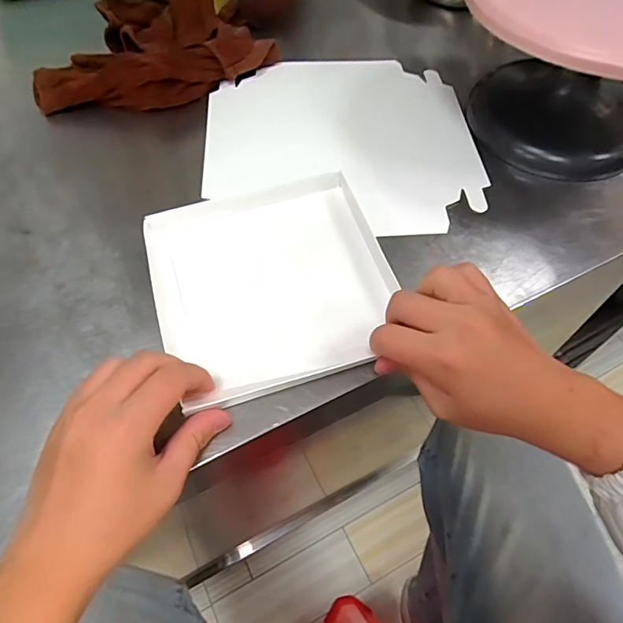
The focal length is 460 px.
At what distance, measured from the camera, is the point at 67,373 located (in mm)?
338

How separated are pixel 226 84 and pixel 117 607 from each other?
54.3 centimetres

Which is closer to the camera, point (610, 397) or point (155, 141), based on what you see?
point (610, 397)

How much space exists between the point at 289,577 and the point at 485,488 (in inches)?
26.86

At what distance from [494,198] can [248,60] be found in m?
0.30

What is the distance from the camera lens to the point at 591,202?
433 millimetres

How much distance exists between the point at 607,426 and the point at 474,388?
7.8cm

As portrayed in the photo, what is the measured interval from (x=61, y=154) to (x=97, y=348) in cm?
25.0

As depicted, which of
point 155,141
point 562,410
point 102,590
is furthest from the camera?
point 155,141

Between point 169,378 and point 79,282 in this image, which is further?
point 79,282

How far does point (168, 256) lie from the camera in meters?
0.39

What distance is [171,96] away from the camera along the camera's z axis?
49.5cm

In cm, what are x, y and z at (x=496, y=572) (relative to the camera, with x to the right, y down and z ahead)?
(18.0, 25.3, 45.1)

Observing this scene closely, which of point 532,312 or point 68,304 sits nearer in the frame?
point 68,304

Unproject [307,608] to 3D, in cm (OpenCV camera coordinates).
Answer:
(-0.9, 61.7, 96.6)

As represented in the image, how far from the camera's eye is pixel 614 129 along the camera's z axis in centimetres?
46.5

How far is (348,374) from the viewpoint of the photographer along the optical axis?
1.116ft

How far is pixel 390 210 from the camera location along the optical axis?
1.388ft

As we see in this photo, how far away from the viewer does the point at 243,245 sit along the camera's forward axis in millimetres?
405

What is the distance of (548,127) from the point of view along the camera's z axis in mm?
461

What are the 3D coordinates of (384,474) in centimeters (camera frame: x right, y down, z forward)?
(16.3, 36.6, 104.3)

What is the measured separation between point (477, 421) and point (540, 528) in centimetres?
23.8

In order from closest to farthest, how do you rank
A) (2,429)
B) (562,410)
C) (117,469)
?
(117,469) < (562,410) < (2,429)
